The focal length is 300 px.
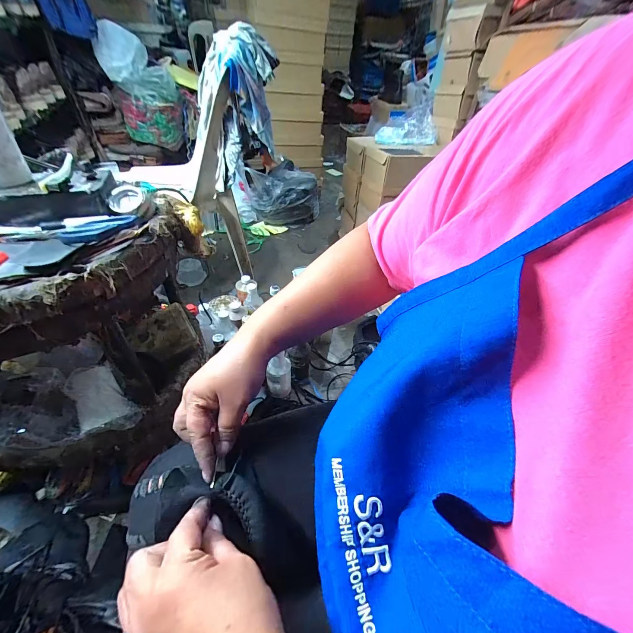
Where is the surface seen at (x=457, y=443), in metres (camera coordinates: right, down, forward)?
(0.079, 0.071, 0.166)

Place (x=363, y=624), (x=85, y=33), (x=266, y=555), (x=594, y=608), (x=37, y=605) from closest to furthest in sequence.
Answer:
(x=594, y=608)
(x=363, y=624)
(x=266, y=555)
(x=37, y=605)
(x=85, y=33)

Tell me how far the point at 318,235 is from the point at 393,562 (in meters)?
1.501

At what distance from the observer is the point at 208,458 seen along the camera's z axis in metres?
0.276

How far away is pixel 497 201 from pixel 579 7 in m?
1.095

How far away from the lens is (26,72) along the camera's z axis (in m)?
0.994

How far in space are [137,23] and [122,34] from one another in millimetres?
926

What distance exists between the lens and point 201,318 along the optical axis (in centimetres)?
84.7

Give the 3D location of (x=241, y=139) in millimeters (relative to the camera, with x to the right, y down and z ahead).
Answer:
(-218, -513, 857)

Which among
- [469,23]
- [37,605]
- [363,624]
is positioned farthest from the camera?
[469,23]

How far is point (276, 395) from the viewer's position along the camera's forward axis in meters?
0.835

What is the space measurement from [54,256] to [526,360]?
0.449 metres

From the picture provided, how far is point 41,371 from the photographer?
1.501 feet

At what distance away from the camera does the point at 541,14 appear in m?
0.829

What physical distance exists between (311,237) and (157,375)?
1.156m

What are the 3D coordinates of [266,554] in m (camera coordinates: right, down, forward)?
(-0.047, 0.222, 0.276)

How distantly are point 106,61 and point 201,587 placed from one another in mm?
1859

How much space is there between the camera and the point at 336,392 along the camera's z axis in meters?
0.894

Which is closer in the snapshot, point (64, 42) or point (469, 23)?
point (469, 23)

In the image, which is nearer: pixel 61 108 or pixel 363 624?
pixel 363 624

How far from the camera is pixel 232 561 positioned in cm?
19.9

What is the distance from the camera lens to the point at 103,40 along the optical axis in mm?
1242

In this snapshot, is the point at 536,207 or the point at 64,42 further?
the point at 64,42
